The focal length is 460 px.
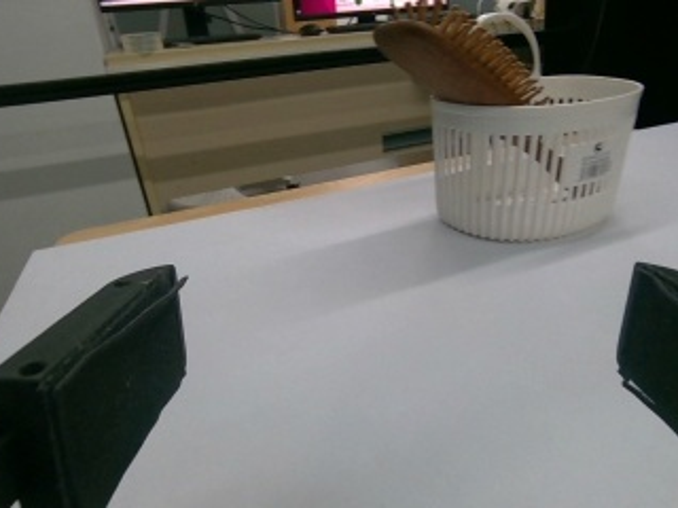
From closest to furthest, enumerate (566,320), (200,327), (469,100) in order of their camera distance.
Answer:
1. (566,320)
2. (200,327)
3. (469,100)

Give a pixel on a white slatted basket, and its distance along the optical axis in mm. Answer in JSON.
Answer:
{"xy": [537, 180], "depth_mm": 311}

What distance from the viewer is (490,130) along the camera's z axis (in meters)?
0.304

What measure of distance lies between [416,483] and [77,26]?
136.2 cm

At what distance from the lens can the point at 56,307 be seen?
1.009 feet

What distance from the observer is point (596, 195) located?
329 mm

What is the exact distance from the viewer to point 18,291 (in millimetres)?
334

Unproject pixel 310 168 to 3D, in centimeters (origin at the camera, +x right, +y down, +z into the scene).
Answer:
(-9.7, -29.4, 157.8)

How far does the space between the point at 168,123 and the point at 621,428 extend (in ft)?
4.562

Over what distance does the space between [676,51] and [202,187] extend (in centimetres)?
151.1

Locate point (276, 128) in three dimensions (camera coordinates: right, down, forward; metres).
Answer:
(-0.199, -0.402, 1.467)

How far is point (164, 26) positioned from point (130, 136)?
2.789 feet

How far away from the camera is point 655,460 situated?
170 millimetres

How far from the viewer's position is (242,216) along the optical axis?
0.434m

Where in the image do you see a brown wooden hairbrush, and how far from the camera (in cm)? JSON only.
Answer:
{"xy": [456, 58], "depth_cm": 27.2}

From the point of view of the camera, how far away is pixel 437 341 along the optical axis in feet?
0.805

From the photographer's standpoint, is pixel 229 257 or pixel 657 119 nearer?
pixel 229 257

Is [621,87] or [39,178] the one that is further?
[39,178]

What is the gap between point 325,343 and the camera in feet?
0.823
